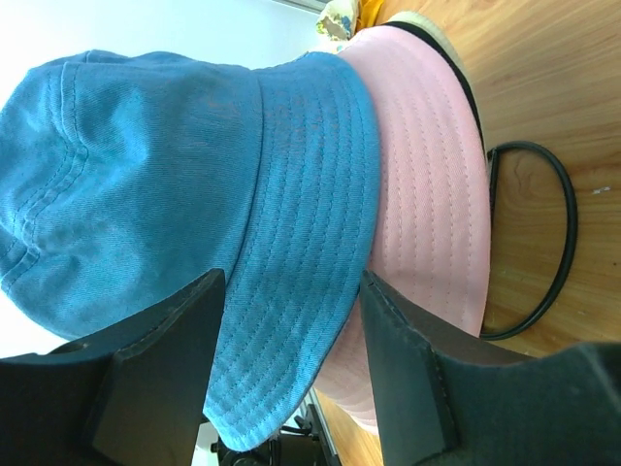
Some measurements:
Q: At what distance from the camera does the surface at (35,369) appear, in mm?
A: About 46 millimeters
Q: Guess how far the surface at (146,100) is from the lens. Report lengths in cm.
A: About 14.9 centimeters
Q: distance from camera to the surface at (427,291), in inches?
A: About 5.8 inches
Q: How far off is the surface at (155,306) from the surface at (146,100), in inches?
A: About 3.5 inches
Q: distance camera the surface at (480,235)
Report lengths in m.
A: About 0.142 meters
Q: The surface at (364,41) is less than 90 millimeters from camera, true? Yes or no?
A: No
